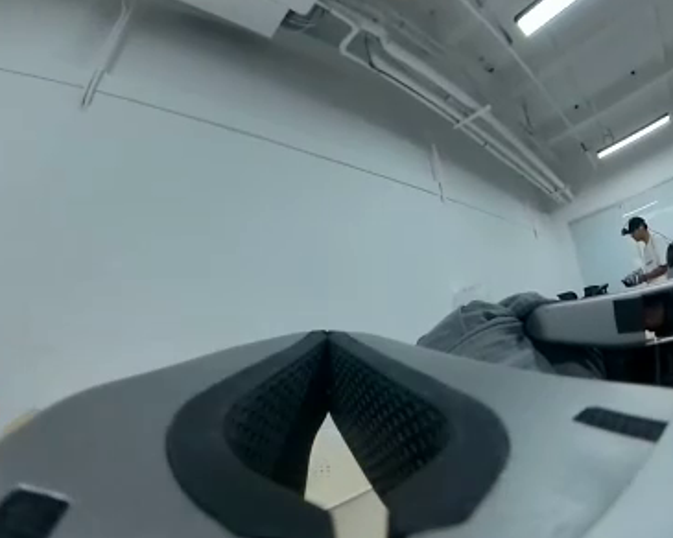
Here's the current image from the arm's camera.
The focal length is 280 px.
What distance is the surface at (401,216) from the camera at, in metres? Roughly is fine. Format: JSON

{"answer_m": 2.05}

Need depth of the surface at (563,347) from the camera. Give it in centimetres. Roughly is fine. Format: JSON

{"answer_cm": 15}

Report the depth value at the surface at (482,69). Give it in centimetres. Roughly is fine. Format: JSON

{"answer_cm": 268}

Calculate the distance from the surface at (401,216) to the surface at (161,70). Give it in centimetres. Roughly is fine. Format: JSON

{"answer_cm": 190}

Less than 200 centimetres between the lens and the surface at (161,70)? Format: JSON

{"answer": true}

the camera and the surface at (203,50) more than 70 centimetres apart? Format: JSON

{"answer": true}

